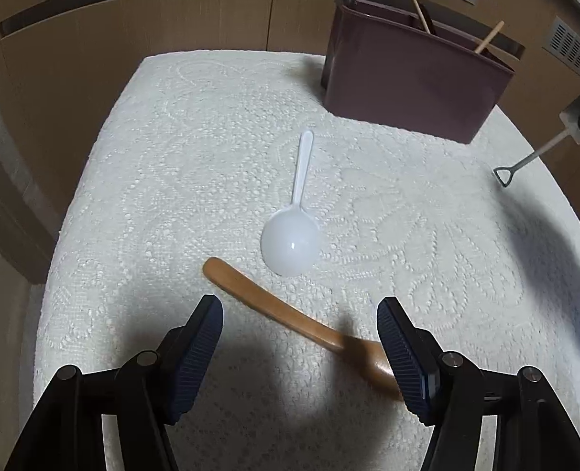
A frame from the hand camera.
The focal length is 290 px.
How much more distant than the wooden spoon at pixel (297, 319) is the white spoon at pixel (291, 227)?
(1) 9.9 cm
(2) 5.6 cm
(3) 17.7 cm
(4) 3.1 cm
(4)
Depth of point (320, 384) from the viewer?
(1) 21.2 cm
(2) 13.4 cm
(2)
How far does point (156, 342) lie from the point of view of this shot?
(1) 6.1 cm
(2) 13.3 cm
(2)
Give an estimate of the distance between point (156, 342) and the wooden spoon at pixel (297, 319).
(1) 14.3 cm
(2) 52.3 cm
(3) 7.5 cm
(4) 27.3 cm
(3)
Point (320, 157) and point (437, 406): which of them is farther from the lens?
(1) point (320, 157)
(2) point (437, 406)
(1)
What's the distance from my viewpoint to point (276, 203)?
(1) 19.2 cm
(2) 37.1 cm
(1)
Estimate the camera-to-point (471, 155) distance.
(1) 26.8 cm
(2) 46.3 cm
(1)
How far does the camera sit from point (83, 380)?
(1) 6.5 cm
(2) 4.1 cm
(1)
